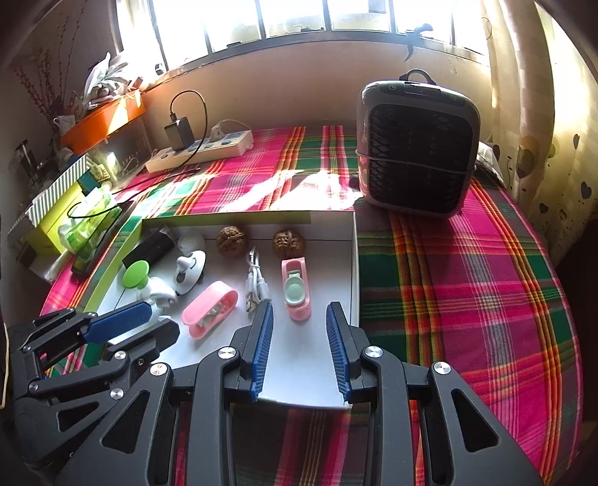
Between the spot at (145, 100) and the spot at (487, 294), the one that comes first in depth is the spot at (487, 294).
Between the spot at (240, 178) and the spot at (448, 163), the one that comes first in depth is the spot at (448, 163).
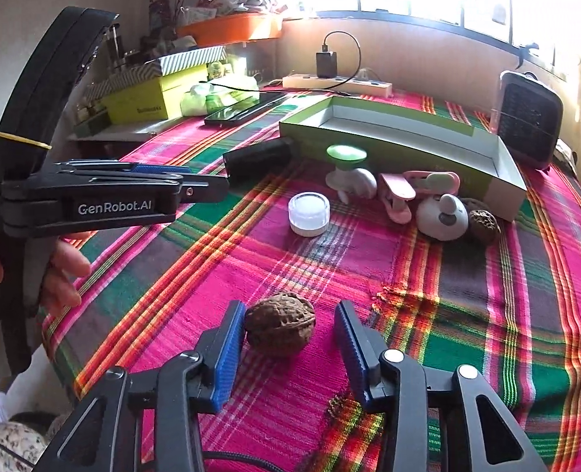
Between the spot at (338, 170) and the spot at (281, 56), the one that comes first in depth is the spot at (338, 170).
Between the spot at (153, 280) and the spot at (170, 44), the one that comes first in depth is the spot at (153, 280).
